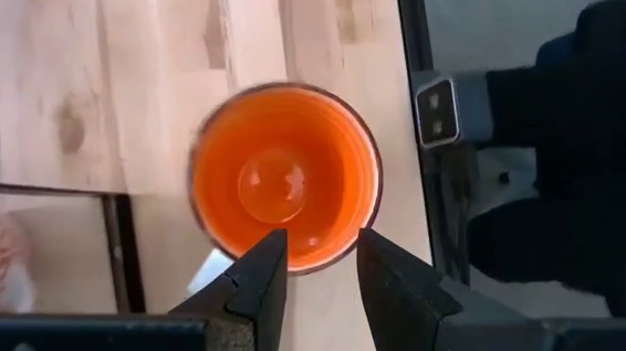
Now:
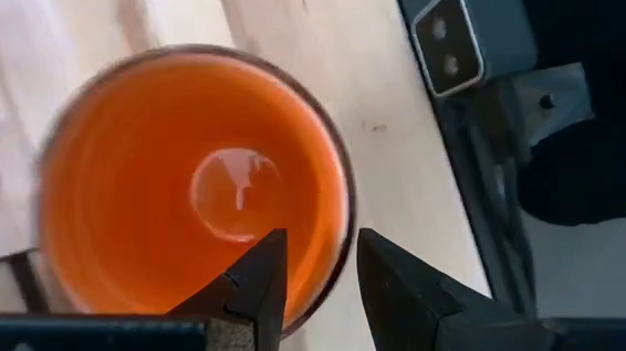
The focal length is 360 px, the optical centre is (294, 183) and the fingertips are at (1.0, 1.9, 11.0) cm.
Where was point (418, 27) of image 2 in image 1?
[419, 96]
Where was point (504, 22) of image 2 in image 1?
[476, 107]
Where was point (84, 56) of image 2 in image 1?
[173, 59]
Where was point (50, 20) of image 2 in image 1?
[153, 28]
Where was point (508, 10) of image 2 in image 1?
[480, 99]
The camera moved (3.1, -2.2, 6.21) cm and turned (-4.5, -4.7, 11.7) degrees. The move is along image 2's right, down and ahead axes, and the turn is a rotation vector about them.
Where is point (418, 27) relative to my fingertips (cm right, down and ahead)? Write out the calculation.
Same point in image 1: (419, 96)
Lens distortion: small
Corrected for the turn = (419, 96) rotated by (4.5, 4.7, -11.7) degrees = (432, 34)
Parallax in x = 432 - 418 = 14 px
Pixels from centre = 432 - 294 = 138 px
Depth = (focal length * move right - pixels from centre * move ahead) / parallax = (360 * 3.1 - 138 * 6.21) / 14 = (1116 - 856.98) / 14 = 259.02 / 14 = 18.5 cm
Right of the camera ~ 6.4 cm
Down from the camera ~ -8.2 cm
From the fingertips = (right, down, depth) - fingertips = (6.4, -8.2, 18.5) - (1.0, 1.9, 11.0) = (5.4, -10.1, 7.5) cm
Between the fingers? no
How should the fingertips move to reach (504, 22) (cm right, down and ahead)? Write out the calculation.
Same point in image 1: (476, 107)
Lens distortion: small
Corrected for the turn = (476, 107) rotated by (4.5, 4.7, -11.7) degrees = (496, 32)
Parallax in y = 32 - 22 = 10 px
Pixels from centre = 32 - 183 = -151 px
Depth = (focal length * move down - pixels from centre * move ahead) / parallax = (360 * (-2.2) - (-151) * 6.21) / 10 = (-792 - (-937.71)) / 10 = 145.71 / 10 = 14.6 cm
Right of the camera = (x - centre x) * depth / focal length = (504 - 294) * 14.6 / 360 = 8.5 cm
Down from the camera = (y - centre y) * depth / focal length = (22 - 183) * 14.6 / 360 = -6.5 cm
From the fingertips = (right, down, depth) - fingertips = (8.5, -6.5, 14.6) - (1.0, 1.9, 11.0) = (7.5, -8.4, 3.6) cm
Between the fingers? no
